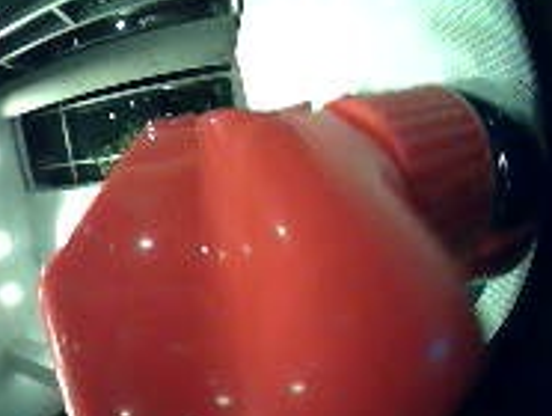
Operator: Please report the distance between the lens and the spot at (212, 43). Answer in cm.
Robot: Approximately 225.7cm.
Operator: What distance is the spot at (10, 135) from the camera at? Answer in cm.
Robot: Roughly 179.7cm from the viewpoint.
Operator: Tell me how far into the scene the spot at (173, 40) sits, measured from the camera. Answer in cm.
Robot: About 204.0cm.
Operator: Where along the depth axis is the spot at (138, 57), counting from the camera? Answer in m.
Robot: It's about 1.943m away.
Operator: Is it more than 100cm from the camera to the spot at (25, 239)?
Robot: Yes
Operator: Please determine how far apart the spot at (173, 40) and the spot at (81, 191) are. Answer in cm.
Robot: About 279.3cm.
